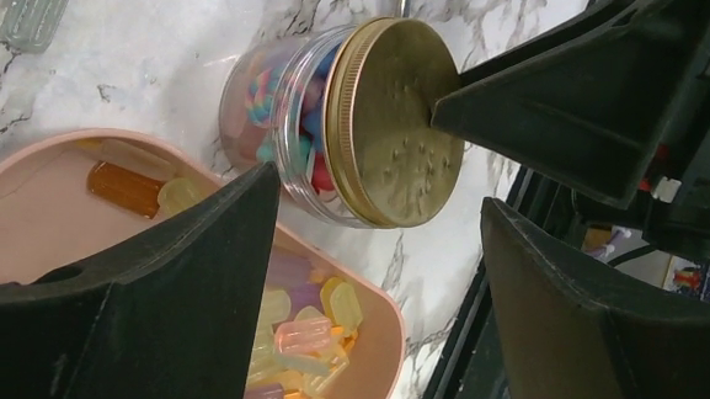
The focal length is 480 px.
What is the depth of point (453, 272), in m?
0.328
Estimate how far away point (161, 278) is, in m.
0.079
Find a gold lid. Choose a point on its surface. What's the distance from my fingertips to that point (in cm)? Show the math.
Where the fingertips would meet: pixel (376, 207), depth ≈ 14.9 cm
Gold lid: pixel (391, 165), depth ≈ 18.0 cm
Forward = object depth - fingertip depth = 18.0 - 14.9 = 3.1 cm
Right of the fingertips ≈ 0.4 cm
Down from the fingertips ≈ -1.2 cm
Straight-line distance = √(forward² + right² + down²) = √(3.1² + 0.4² + (-1.2)²) = 3.3 cm
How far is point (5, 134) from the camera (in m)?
0.162
